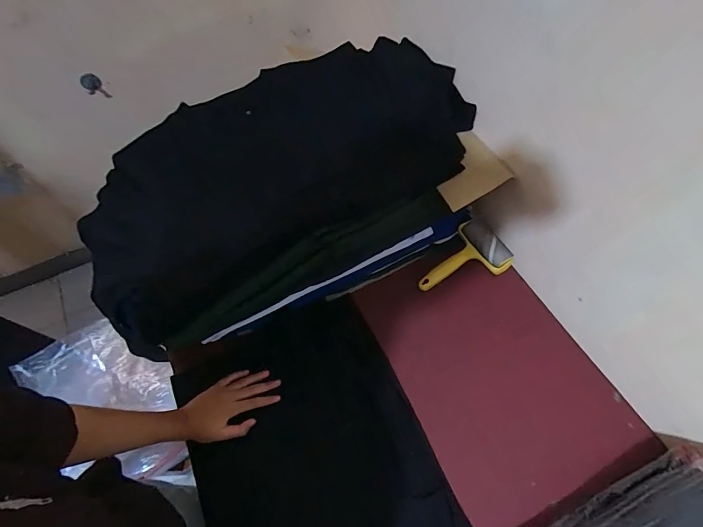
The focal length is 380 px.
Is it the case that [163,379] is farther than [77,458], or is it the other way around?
[163,379]

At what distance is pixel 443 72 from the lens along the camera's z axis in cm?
67.9

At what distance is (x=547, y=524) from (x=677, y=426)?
0.232 metres

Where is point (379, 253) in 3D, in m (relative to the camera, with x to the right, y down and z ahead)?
(0.050, -0.018, 0.677)

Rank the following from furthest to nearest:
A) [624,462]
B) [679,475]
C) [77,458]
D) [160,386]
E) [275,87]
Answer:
[160,386] → [275,87] → [624,462] → [679,475] → [77,458]

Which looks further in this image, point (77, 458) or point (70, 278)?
point (70, 278)

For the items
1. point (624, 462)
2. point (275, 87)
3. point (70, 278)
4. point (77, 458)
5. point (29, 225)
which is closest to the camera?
point (77, 458)

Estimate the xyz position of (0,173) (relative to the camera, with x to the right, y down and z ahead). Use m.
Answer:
(-1.163, -0.298, 1.257)

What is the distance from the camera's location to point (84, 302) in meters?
1.673

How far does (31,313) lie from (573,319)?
2.004 meters

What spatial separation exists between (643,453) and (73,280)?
6.380ft

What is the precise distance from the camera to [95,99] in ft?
4.013

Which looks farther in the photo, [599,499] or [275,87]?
[275,87]

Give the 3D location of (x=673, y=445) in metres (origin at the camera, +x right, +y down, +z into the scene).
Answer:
(0.462, 0.261, 0.545)

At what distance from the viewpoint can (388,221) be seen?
63.1 cm

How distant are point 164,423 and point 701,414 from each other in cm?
75.5

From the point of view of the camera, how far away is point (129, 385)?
2.764 feet

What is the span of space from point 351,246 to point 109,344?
68.8 cm

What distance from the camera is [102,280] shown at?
0.599m

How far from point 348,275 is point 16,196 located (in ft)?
4.502

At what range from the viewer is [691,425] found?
526 mm

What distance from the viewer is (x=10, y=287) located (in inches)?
61.60

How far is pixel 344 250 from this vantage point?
0.623 metres
